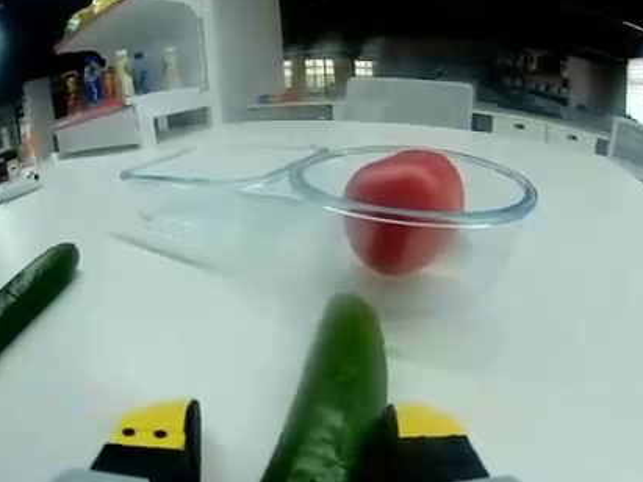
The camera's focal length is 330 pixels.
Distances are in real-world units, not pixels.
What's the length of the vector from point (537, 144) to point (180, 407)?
0.993 metres

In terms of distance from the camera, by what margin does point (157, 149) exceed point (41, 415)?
0.709 metres

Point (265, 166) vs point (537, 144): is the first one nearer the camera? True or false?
true

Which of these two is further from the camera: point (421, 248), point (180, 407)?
point (421, 248)

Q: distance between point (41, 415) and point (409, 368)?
0.187 metres

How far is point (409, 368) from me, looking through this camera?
0.145 metres

